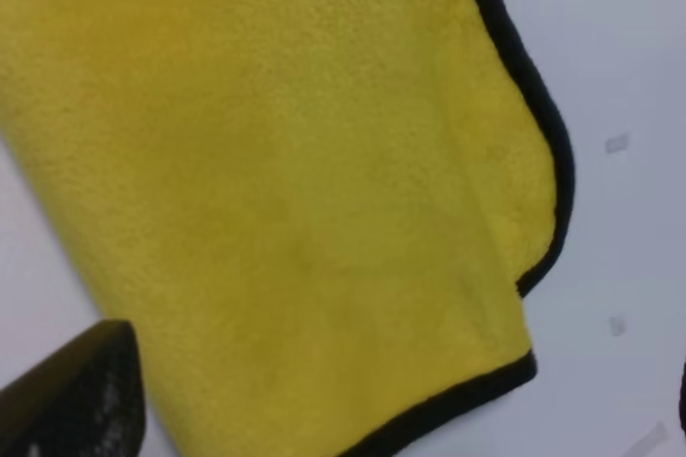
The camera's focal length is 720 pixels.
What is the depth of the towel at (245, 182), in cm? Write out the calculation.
Real span ≈ 16.8 cm
Edges: (30, 182), (573, 182)
Span in pixels = 573 - 30 = 543 px
Depth = focal length · real span / span in pixels = 720 · 16.8 / 543 = 22.3 cm
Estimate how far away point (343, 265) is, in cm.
22.8
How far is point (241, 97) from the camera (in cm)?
21.3
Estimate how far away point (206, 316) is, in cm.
21.2
